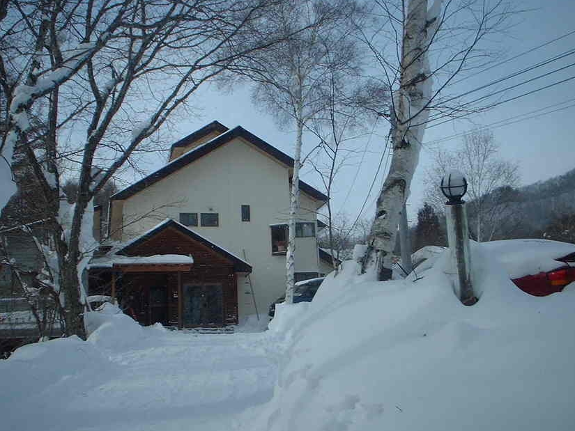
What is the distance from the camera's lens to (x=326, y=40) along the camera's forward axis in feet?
25.4

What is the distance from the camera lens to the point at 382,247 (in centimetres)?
462

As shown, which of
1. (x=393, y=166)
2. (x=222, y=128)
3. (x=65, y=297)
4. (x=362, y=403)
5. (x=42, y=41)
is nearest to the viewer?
(x=362, y=403)

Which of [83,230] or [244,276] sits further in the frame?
[244,276]

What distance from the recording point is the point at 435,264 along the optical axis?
3307mm

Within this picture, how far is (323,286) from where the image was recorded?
5650 mm

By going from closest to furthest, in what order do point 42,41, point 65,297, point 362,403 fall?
point 362,403 → point 42,41 → point 65,297

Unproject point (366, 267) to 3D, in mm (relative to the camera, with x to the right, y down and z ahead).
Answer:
(957, 634, 4710)

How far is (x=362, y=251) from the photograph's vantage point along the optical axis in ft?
16.2

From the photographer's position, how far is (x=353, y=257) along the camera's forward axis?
5150 millimetres

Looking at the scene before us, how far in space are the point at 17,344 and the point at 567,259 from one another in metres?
11.7

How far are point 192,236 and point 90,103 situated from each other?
9.68m

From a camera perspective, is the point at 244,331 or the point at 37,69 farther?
the point at 244,331

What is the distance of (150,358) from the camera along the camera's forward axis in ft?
22.3

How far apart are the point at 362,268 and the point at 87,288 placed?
13.6m

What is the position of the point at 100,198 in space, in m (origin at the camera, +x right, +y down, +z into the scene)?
(-9.63, -0.88, 20.10)

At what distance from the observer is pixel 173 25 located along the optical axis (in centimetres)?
714

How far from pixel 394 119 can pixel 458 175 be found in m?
2.29

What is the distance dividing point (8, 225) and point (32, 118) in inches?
97.5

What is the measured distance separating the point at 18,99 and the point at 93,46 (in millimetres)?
1479

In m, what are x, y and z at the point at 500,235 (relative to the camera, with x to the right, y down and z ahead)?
(15.93, 1.54, 29.40)

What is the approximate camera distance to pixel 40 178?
8.10 meters

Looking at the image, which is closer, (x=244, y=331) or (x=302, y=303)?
(x=302, y=303)
